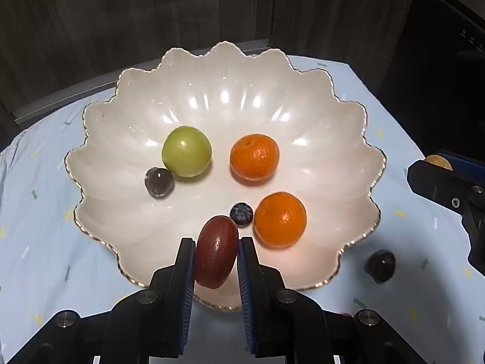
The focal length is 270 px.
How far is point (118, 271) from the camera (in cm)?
22.6
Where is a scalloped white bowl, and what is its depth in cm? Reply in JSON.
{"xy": [227, 93], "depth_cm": 31.6}
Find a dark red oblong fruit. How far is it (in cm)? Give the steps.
Pixel: (217, 242)
Edge pixels: (211, 288), (220, 215)
Size in the image = √((220 - 211)² + (288 - 215)²) = 74 px
Actual size ≈ 3.4 cm
Distance from the camera = focal length · actual size / size in the image = 270 · 3.4 / 74 = 12.4 cm
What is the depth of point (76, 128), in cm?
32.9
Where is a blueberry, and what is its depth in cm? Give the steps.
Pixel: (158, 178)
Edge pixels: (159, 167), (159, 197)
Size in the image = 197 - 167 = 30 px
Actual size ≈ 2.8 cm
Distance from the camera = focal length · actual size / size in the image = 270 · 2.8 / 30 = 25.2 cm
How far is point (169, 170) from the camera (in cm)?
25.3
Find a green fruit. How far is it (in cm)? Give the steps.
Pixel: (186, 149)
Edge pixels: (175, 175), (198, 130)
Size in the image = √((198 - 175)² + (175 - 130)²) = 51 px
Actual size ≈ 4.7 cm
Distance from the camera = focal length · actual size / size in the image = 270 · 4.7 / 51 = 24.9 cm
